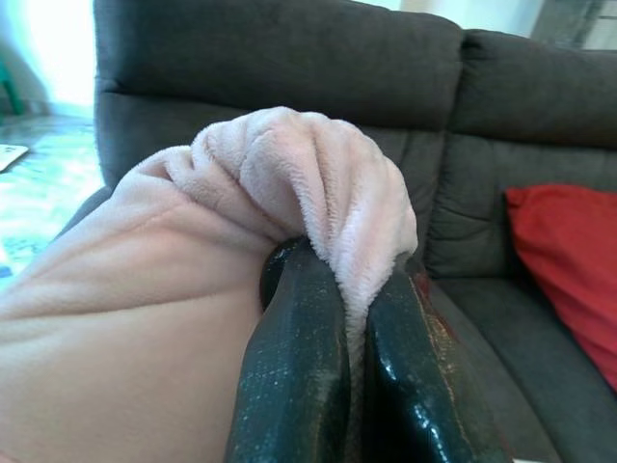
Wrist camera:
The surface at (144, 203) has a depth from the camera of 10.4 centimetres.
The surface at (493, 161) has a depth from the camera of 83.6 centimetres.
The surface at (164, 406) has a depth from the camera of 8.1 centimetres.
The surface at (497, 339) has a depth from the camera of 69.9 centimetres.
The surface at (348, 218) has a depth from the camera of 8.0 centimetres.
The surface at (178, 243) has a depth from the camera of 10.1 centimetres.
